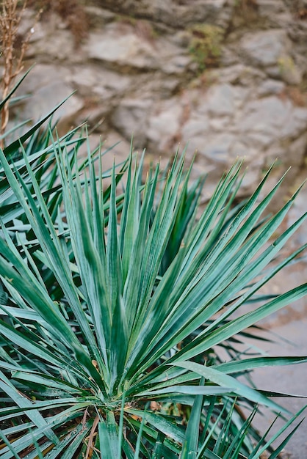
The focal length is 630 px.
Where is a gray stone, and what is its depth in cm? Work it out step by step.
Position in the image: (121, 50)
Endpoints: (87, 42), (156, 56)
Apparent span = √((156 - 87)² + (56 - 42)²) = 70 px
Physical span ≈ 34.7 cm
Distance from the camera = focal length · physical span / apparent span = 630 · 34.7 / 70 = 312.3 cm
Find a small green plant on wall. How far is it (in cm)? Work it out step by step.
Position in the image: (206, 45)
Endpoints: (203, 71), (206, 24)
Apparent span = √((206 - 203)² + (71 - 24)²) = 47 px
Physical span ≈ 24.2 cm
Distance from the camera = focal length · physical span / apparent span = 630 · 24.2 / 47 = 324.4 cm
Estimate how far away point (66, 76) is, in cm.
307.9
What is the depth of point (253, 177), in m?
3.263
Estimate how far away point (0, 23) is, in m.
1.971
